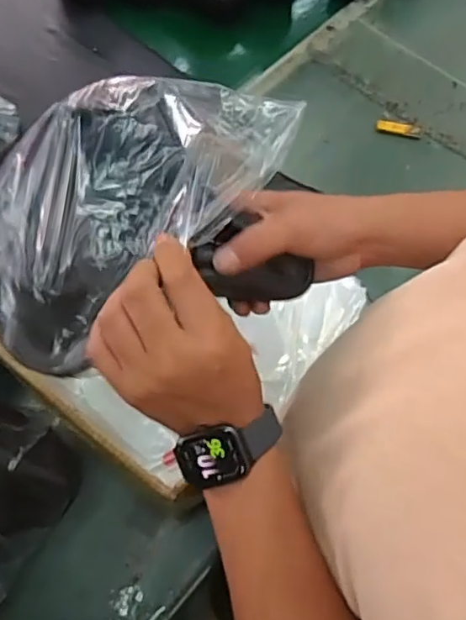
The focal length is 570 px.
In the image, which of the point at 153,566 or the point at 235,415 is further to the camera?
the point at 153,566

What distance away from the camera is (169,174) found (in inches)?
16.58

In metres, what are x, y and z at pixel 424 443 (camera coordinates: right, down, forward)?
(0.085, 0.060, 0.267)

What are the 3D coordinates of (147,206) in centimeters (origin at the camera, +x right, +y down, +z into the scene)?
(-6.4, -7.7, 41.4)

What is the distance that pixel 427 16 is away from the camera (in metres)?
1.17

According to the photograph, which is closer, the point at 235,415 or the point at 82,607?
the point at 235,415

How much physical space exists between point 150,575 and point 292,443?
0.44 metres

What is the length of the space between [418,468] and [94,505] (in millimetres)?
605

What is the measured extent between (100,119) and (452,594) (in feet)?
1.19

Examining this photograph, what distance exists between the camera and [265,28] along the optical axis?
1.26 m

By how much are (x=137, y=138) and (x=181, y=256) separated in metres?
0.12

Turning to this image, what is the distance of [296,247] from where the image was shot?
1.448 feet

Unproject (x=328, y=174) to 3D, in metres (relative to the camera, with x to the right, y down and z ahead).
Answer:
(0.170, -0.250, 1.044)

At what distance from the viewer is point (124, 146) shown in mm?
419

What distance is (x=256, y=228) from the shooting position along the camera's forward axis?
44.2 centimetres

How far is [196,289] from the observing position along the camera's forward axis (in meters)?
0.35

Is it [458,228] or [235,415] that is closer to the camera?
[235,415]

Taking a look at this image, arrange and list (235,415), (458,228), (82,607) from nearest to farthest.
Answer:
(235,415) < (458,228) < (82,607)

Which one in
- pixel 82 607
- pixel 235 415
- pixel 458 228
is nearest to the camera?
pixel 235 415

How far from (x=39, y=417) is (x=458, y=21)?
113.0 cm

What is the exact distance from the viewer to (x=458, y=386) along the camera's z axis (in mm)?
267

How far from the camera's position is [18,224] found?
409 mm

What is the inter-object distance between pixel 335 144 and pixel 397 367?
2.715 ft
